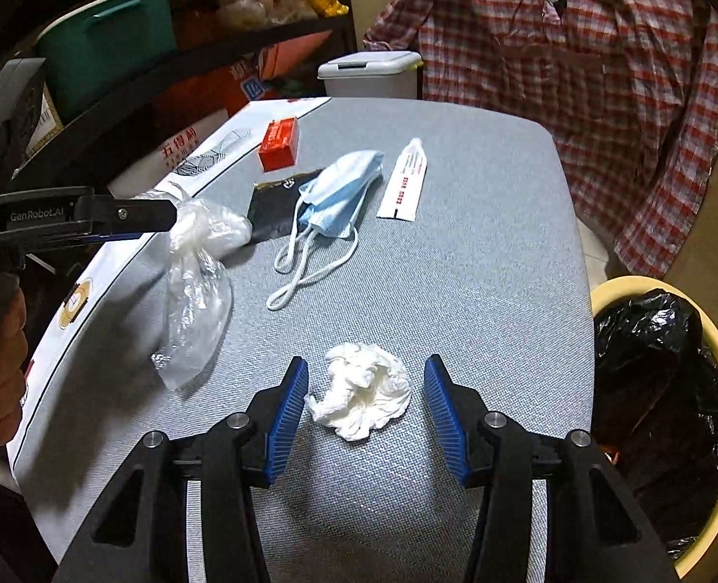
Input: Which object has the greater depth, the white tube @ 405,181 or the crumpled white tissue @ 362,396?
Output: The white tube.
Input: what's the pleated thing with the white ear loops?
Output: a disposable face mask
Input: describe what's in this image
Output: A gripper's two jaws are on either side of a crumpled white tissue on a grey table with a face mask, a tube, a small box and a plastic bag, next to a lined bin.
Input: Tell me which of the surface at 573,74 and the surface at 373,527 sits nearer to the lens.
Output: The surface at 373,527.
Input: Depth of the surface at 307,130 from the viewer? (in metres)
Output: About 0.343 meters.
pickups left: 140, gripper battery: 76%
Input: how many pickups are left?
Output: There are 140 pickups left.
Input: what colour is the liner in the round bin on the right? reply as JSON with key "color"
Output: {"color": "black"}
